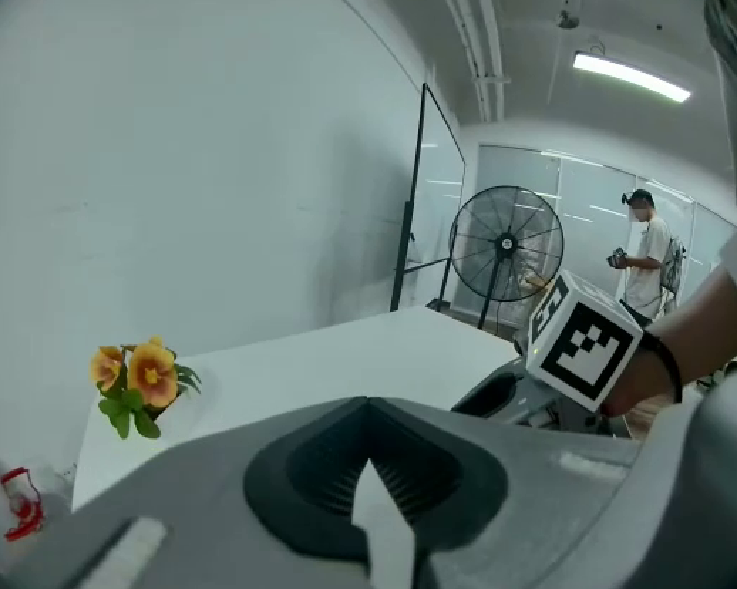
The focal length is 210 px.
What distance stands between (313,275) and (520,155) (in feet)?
9.541

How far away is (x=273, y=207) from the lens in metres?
0.656

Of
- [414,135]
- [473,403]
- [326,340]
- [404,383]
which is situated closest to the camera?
[473,403]

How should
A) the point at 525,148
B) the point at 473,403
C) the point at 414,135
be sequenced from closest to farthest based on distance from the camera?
the point at 473,403
the point at 414,135
the point at 525,148

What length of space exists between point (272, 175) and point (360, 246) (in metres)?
0.617

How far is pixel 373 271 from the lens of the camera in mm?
1334

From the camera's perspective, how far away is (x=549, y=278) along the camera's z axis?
117.8 cm

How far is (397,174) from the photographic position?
1.280 metres

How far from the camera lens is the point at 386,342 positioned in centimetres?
52.3

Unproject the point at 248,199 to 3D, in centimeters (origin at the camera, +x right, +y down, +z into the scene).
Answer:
(-36.9, -29.1, 57.4)

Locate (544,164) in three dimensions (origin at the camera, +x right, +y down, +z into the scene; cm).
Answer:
(213.9, -156.5, 193.4)

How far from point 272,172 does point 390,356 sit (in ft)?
2.182

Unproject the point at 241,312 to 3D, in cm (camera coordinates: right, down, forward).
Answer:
(-42.7, 6.1, 65.6)

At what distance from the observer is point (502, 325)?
8.667 ft

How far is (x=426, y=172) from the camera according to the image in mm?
910

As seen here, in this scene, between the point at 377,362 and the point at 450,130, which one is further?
the point at 450,130

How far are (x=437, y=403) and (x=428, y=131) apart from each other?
1.082m

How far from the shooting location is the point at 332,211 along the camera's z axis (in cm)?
89.6

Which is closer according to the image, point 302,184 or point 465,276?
point 302,184

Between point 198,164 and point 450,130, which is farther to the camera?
point 450,130

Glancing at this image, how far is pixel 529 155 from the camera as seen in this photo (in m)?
1.995

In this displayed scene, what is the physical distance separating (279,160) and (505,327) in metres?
3.001

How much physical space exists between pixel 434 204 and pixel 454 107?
2.147 meters
